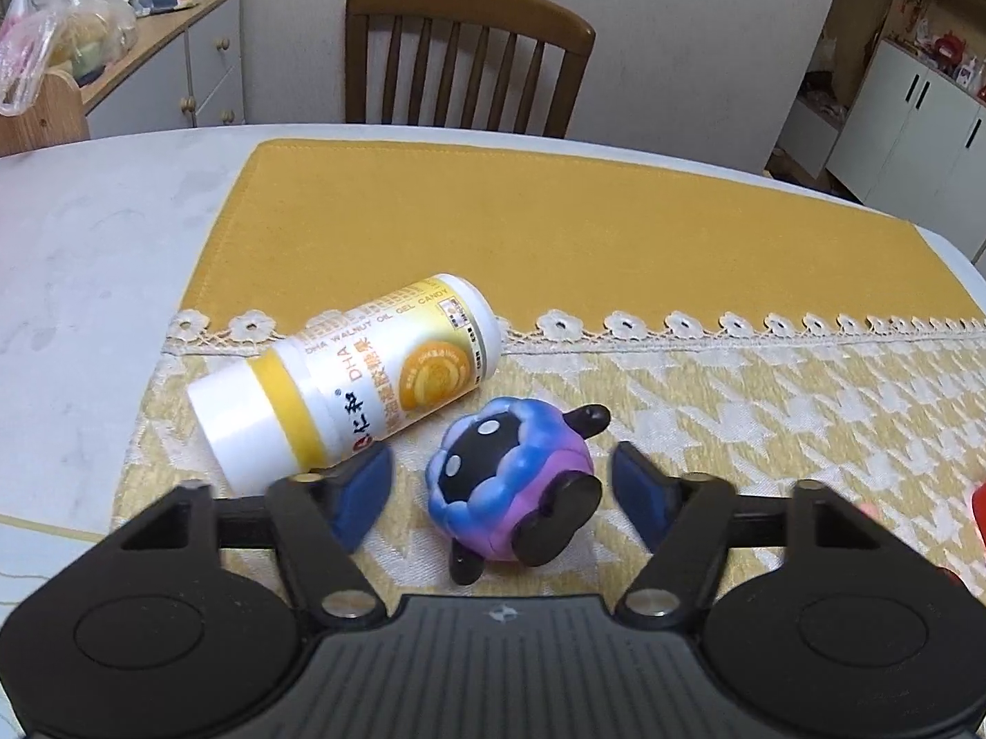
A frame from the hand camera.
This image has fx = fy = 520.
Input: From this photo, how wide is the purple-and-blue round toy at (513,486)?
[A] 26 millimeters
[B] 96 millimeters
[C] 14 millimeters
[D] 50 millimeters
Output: D
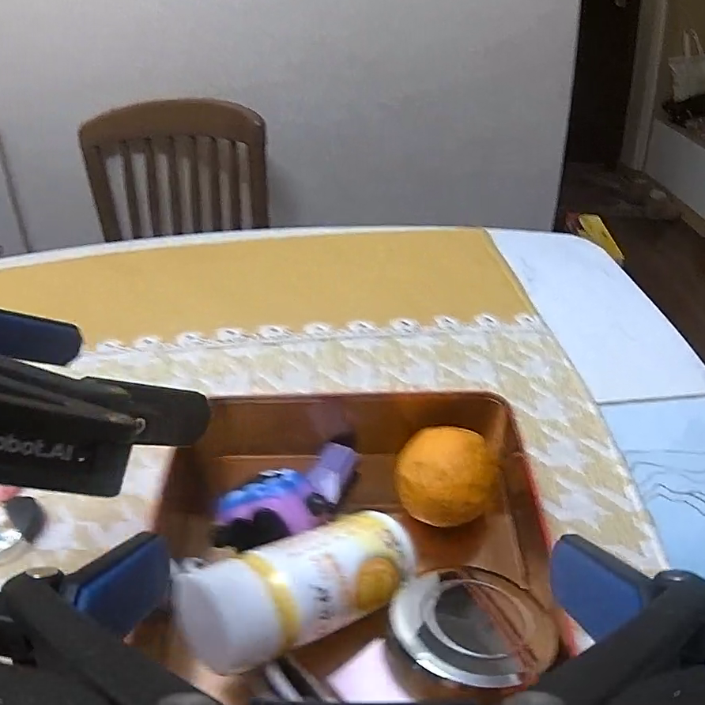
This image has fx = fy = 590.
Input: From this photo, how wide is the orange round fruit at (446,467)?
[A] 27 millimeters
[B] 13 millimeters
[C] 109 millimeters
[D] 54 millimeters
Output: D
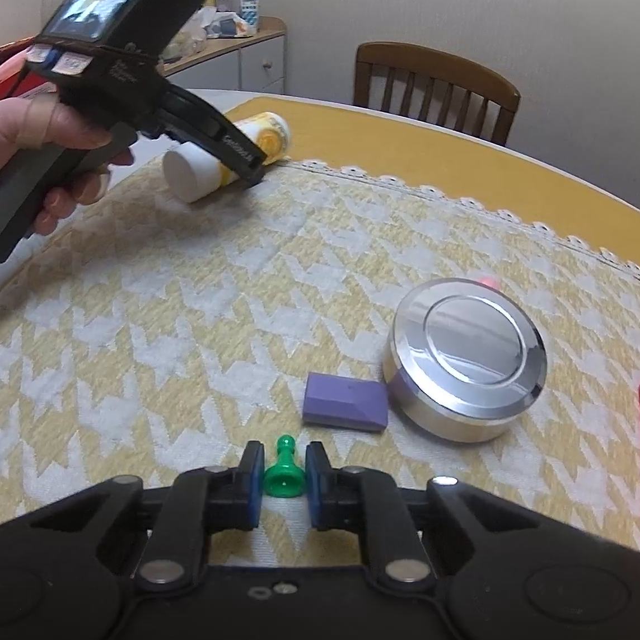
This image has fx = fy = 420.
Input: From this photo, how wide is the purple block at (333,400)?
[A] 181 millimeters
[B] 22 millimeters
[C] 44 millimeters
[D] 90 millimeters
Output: B
